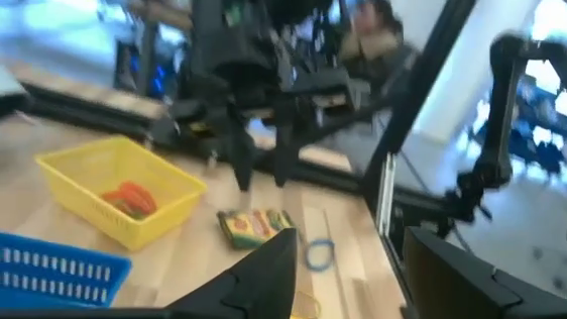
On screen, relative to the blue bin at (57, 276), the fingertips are higher.
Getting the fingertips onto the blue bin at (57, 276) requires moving 25 cm to the left, 12 cm down and 14 cm forward.
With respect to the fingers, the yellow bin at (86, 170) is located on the left.
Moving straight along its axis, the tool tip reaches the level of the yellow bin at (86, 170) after 30 cm.
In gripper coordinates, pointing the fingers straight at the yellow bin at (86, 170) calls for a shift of 32 cm to the left and 7 cm down.
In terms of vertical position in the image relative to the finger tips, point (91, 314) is further down.
